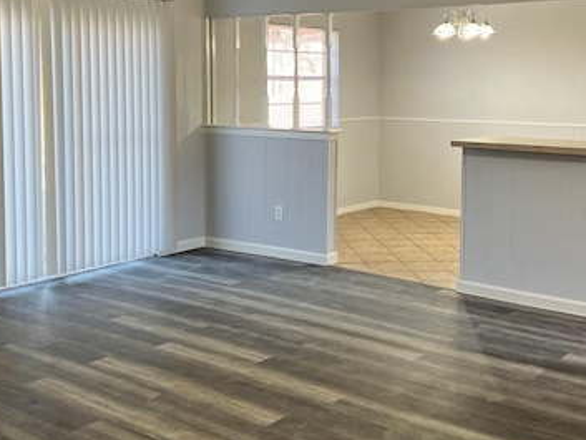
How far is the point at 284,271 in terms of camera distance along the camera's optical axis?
5899mm

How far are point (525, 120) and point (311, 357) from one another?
15.7ft

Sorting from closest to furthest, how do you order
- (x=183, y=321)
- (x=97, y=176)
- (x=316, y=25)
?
1. (x=183, y=321)
2. (x=97, y=176)
3. (x=316, y=25)

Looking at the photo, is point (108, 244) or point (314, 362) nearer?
point (314, 362)

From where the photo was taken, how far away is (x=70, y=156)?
5619mm

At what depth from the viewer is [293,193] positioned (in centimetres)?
624

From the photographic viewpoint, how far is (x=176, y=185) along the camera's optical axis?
6497 mm

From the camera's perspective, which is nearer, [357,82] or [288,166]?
[288,166]

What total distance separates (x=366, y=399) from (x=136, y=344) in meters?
1.38

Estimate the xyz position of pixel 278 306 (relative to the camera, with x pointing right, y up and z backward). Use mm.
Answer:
(-92, -538, -4968)

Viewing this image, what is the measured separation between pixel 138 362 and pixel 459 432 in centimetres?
165

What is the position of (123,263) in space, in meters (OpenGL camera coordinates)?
(-1.31, -0.33, -6.13)

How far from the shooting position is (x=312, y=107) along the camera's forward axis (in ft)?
26.7

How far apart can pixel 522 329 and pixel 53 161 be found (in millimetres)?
3328

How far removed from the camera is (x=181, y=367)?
3.91 m

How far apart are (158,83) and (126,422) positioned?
11.4 ft

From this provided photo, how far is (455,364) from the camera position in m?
3.93

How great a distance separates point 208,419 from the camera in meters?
3.32

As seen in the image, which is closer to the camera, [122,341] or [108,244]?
[122,341]

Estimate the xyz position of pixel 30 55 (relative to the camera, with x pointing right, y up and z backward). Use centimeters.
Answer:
(-177, 111, -525)

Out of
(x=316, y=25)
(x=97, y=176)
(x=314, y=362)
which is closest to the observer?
(x=314, y=362)

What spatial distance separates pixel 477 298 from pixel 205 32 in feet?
10.5

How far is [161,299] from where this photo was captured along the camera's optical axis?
5142mm
